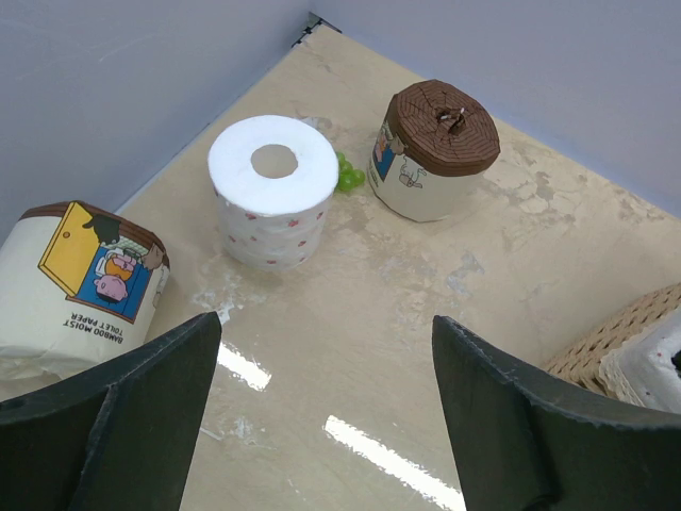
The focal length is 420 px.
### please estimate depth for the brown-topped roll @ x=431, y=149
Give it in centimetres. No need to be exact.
~40cm

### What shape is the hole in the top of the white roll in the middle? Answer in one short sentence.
The hole is round.

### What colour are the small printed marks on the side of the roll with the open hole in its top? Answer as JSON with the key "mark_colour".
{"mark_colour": "red"}

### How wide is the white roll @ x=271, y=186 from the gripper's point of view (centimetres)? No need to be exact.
~10cm

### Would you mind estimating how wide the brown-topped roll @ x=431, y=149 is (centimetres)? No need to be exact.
~12cm

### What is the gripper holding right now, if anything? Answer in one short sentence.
The gripper isn't holding anything.

